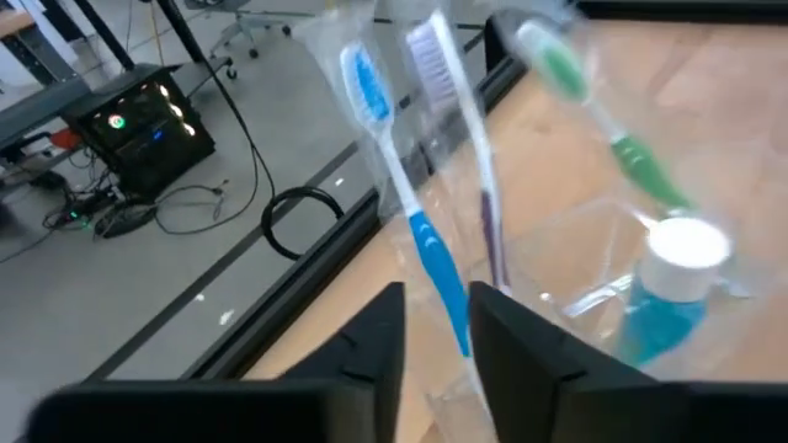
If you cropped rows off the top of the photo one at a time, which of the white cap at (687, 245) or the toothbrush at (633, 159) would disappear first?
the toothbrush
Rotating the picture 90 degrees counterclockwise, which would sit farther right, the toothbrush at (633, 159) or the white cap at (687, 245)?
the white cap
